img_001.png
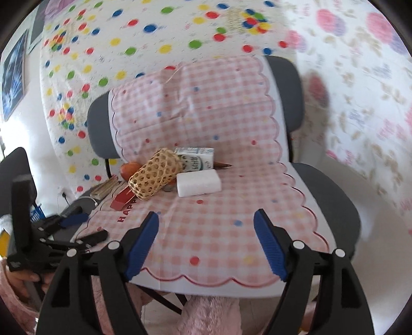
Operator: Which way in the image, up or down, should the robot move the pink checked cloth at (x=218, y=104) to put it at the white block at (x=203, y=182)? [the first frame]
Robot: down
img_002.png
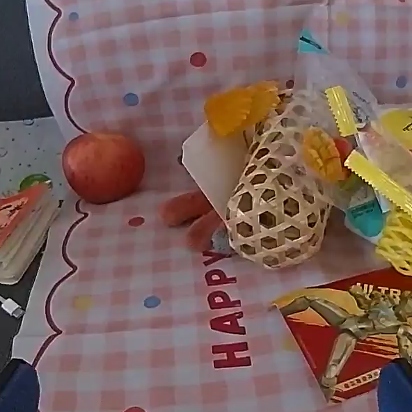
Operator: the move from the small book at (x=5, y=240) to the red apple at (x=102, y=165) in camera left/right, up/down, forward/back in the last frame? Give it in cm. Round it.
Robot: right 7, up 7, forward 6
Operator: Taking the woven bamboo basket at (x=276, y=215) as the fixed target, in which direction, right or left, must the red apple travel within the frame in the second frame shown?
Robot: right
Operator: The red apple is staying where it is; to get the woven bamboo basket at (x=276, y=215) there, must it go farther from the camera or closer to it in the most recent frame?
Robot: farther
